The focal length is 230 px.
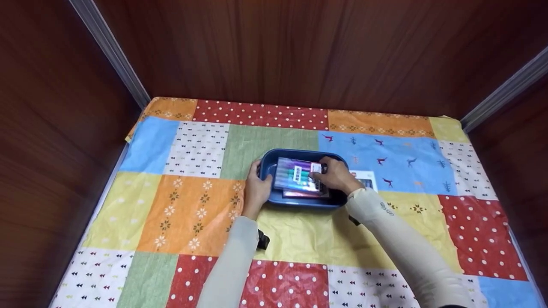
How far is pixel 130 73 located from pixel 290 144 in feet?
1.847

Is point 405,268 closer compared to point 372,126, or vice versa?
point 405,268

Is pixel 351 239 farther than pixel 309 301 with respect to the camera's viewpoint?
Yes

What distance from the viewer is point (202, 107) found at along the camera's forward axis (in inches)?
31.88

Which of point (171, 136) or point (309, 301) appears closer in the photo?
point (309, 301)

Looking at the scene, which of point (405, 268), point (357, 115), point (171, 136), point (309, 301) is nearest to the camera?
point (405, 268)

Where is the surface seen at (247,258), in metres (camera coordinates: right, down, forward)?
(-0.046, 0.217, 0.478)

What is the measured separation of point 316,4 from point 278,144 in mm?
388

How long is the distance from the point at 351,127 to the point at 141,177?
69.6 centimetres

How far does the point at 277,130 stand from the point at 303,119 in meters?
0.107

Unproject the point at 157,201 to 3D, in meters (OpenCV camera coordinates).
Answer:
(-0.313, 0.125, 0.628)

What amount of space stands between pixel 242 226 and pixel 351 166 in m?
0.395

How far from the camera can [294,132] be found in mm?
768

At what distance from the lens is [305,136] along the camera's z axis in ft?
2.492

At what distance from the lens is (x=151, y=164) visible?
68.1cm

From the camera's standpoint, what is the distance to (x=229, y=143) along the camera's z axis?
0.734 metres

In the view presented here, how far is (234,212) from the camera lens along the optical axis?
61.7 centimetres

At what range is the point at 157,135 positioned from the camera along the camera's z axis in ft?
2.412

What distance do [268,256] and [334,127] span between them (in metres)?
0.475

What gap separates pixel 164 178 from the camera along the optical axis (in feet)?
2.172

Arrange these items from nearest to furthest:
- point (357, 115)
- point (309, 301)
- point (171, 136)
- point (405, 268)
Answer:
point (405, 268), point (309, 301), point (171, 136), point (357, 115)

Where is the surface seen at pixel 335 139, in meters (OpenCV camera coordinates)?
(0.223, -0.057, 0.759)

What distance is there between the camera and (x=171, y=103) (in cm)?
80.7
